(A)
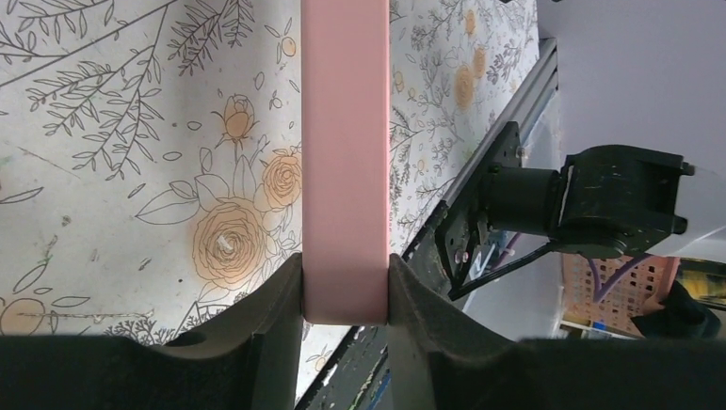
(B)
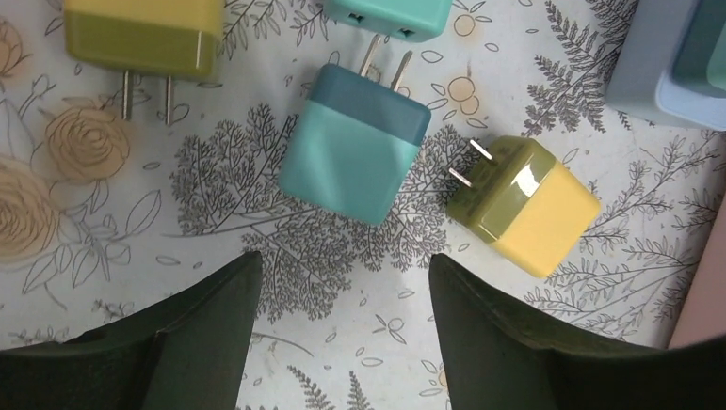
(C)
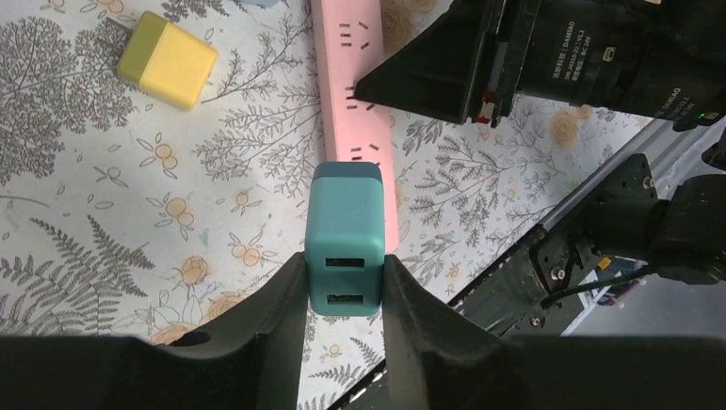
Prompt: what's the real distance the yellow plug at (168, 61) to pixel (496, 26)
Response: As the crow flies, the yellow plug at (168, 61) to pixel (496, 26) is 18.7 centimeters.

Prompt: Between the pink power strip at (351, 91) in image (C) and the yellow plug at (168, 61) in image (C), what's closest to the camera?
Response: Of the two, the pink power strip at (351, 91) in image (C) and the yellow plug at (168, 61) in image (C), the one nearest the camera is the yellow plug.

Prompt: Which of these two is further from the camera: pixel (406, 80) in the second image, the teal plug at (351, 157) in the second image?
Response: Of pixel (406, 80) in the second image and the teal plug at (351, 157) in the second image, the one with the larger depth is pixel (406, 80) in the second image.

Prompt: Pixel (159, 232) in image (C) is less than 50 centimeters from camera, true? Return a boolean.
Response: true

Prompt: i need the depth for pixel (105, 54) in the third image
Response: The picture puts pixel (105, 54) in the third image at a depth of 23.8 centimeters.

